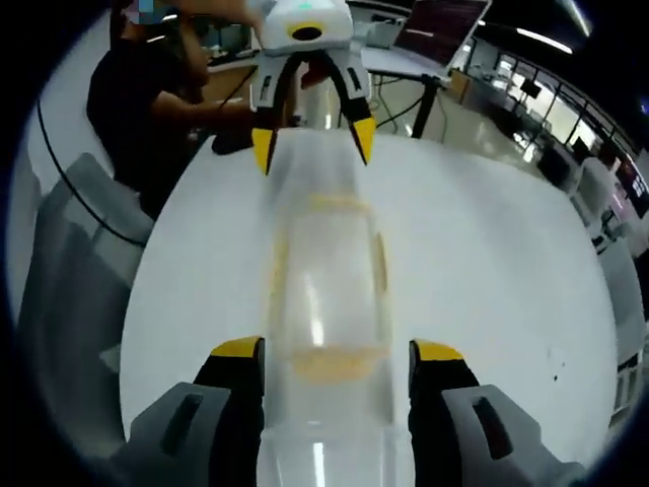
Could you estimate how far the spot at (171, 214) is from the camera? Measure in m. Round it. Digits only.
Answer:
0.24
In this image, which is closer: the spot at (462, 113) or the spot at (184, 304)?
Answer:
spot at (184, 304)
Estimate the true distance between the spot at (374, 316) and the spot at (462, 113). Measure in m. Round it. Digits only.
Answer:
4.33
